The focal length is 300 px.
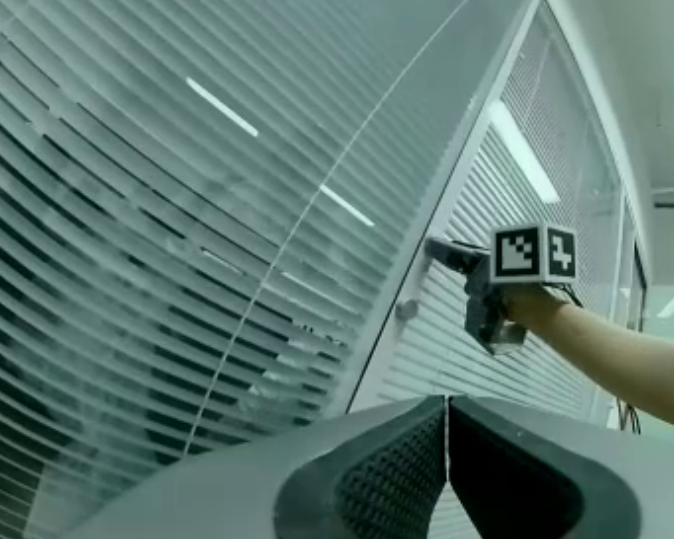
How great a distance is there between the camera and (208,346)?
346 mm

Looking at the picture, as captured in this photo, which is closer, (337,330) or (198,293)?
(198,293)

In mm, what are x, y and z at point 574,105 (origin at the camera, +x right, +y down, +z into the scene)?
(837, -632, 775)

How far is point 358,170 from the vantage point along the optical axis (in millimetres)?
418

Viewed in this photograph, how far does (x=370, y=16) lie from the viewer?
1.319ft

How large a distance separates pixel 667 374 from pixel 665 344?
0.110 ft

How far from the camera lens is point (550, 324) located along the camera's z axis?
26.7 centimetres

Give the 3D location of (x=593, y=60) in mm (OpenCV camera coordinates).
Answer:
(1164, -1063, 888)

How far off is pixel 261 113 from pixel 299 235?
0.157m

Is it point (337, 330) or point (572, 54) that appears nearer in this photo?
point (337, 330)

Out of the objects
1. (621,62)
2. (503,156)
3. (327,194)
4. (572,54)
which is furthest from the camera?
(621,62)

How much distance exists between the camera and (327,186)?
0.399 metres

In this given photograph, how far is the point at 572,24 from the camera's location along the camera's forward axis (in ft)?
2.486

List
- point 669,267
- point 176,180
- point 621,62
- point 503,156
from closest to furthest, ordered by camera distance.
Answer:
point 176,180, point 503,156, point 621,62, point 669,267

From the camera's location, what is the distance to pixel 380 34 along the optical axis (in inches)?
16.26

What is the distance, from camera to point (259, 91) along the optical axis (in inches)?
13.77

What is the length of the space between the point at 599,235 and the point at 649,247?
1.624m

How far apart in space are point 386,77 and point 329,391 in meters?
0.479

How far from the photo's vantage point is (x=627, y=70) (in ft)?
4.088

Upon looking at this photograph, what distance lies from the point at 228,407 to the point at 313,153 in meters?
0.329

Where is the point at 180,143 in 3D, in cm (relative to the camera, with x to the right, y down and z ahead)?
(-17.7, -13.3, 32.0)

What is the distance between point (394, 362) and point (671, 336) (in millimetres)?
2588

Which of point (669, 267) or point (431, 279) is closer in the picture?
point (431, 279)
